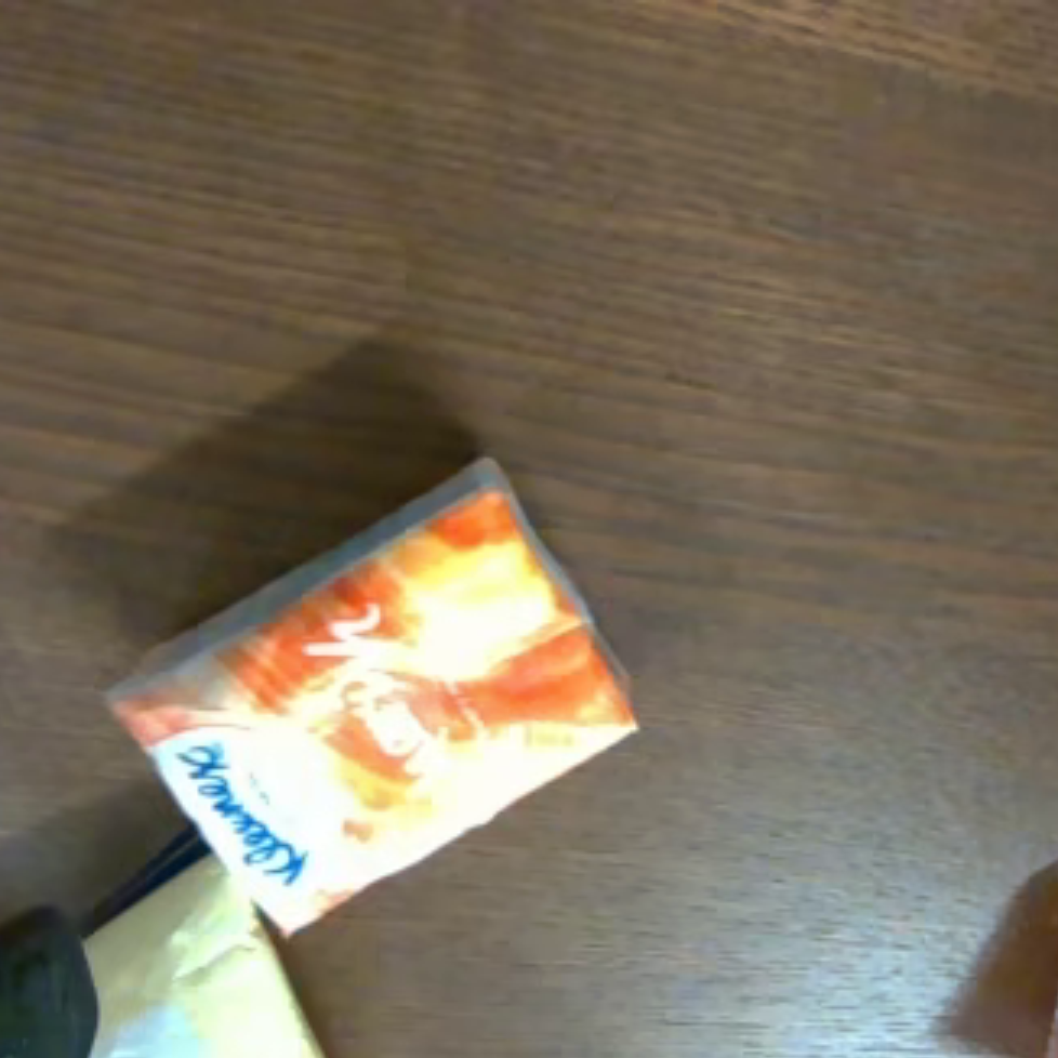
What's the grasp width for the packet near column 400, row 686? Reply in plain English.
Width-wise, the packet near column 400, row 686 comes in at 7.3 cm.
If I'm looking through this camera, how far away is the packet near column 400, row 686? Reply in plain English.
The z-distance from the camera to the packet near column 400, row 686 is 17.1 cm.
